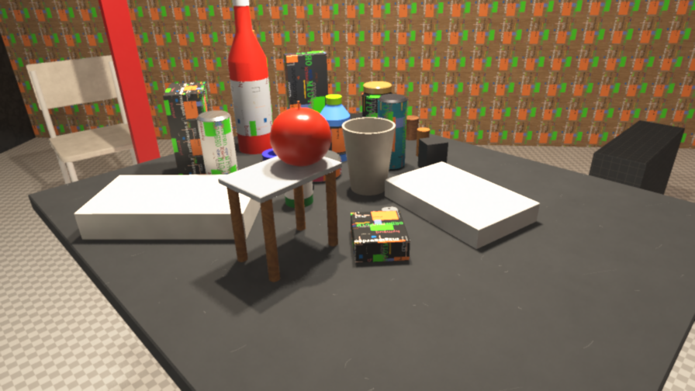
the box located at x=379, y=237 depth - 59 centimetres
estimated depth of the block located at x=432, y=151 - 83 centimetres
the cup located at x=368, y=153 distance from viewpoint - 72 centimetres
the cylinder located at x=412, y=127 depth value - 99 centimetres
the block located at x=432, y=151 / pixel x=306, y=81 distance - 37 centimetres
